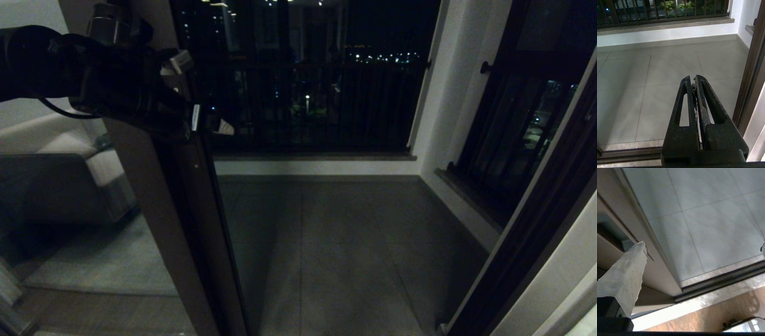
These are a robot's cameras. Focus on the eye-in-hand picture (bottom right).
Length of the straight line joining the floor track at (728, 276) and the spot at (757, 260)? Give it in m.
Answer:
0.294 meters
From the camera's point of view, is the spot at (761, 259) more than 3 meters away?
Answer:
nope
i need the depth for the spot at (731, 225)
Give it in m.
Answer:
1.285 meters
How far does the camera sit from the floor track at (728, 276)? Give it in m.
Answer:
1.188 meters
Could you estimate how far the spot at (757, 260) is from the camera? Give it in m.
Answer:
1.230 meters
